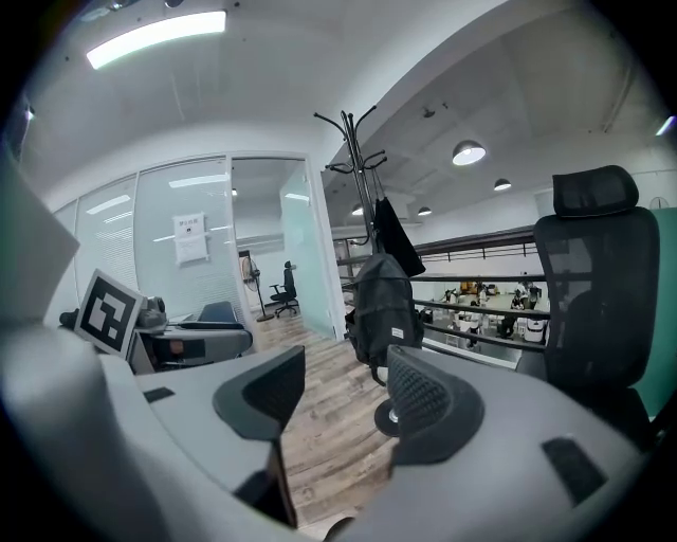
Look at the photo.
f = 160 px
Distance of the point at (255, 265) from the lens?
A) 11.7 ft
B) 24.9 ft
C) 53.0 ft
A
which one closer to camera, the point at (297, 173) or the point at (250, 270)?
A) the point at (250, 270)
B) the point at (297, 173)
B
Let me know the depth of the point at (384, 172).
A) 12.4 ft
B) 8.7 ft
A
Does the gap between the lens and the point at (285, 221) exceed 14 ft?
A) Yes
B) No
B
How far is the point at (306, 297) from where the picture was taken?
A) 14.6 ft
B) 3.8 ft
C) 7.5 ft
C
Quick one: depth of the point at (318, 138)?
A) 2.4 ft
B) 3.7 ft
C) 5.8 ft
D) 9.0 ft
C
